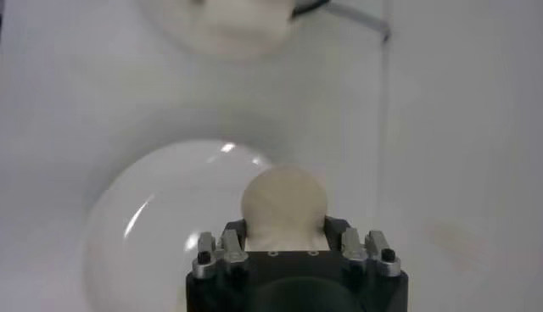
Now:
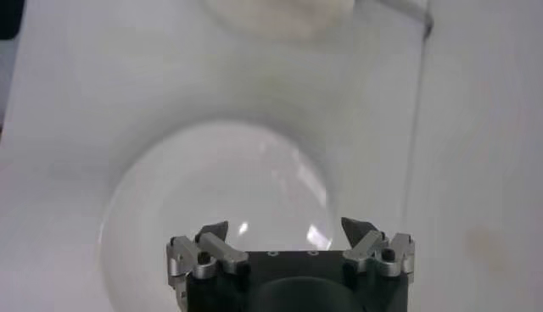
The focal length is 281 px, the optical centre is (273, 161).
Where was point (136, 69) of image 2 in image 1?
[111, 93]
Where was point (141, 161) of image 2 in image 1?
[119, 176]
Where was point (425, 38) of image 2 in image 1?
[384, 45]
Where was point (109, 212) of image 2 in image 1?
[92, 224]
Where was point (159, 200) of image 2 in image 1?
[138, 211]
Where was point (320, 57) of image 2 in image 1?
[283, 69]
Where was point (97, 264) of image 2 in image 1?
[84, 272]
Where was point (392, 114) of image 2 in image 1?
[357, 117]
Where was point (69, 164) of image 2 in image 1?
[53, 183]
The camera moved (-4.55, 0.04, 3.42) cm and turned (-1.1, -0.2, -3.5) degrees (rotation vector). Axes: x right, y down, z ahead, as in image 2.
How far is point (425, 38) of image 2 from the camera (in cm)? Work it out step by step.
Same point in image 1: (384, 45)
Lens distortion: small
Corrected for the turn = (384, 45) rotated by (1.1, 0.2, 3.5) degrees = (393, 46)
Disparity in x = 393 - 425 = -32 px
Pixels from centre = 393 - 273 = 120 px
Depth = (focal length · move right - pixels from centre · move ahead) / disparity = (281 · (-4.55) - 120 · 3.42) / (-32) = (-1278.55 - 410.4) / (-32) = -1688.95 / (-32) = 52.8 cm
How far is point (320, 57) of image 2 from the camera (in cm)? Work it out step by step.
Same point in image 1: (283, 69)
Lens distortion: small
Corrected for the turn = (283, 69) rotated by (1.1, 0.2, 3.5) degrees = (290, 64)
Disparity in x = 290 - 320 = -30 px
Pixels from centre = 290 - 273 = 17 px
Depth = (focal length · move right - pixels from centre · move ahead) / disparity = (281 · (-4.55) - 17 · 3.42) / (-30) = (-1278.55 - 58.14) / (-30) = -1336.69 / (-30) = 44.6 cm
